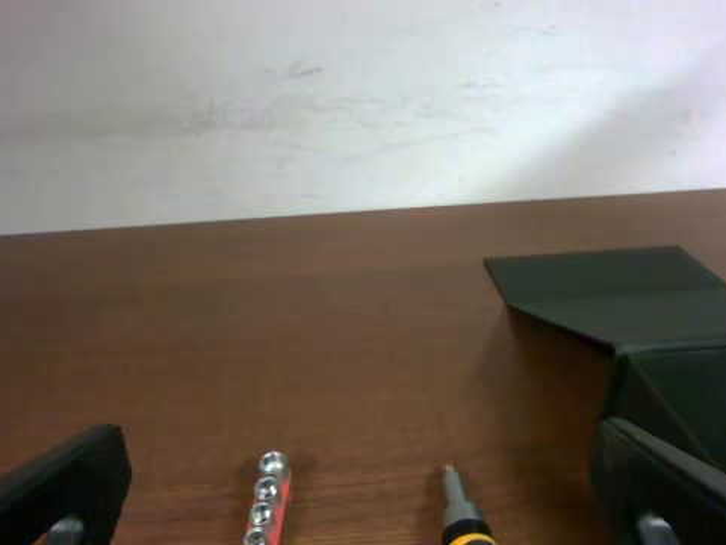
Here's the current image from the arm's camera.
| Own-frame vertical TCP shift toward the screwdriver | down |
| fingertips to the screwdriver along approach axis (meters) | 0.088 |
| left or right from the fingertips to the screwdriver | right |
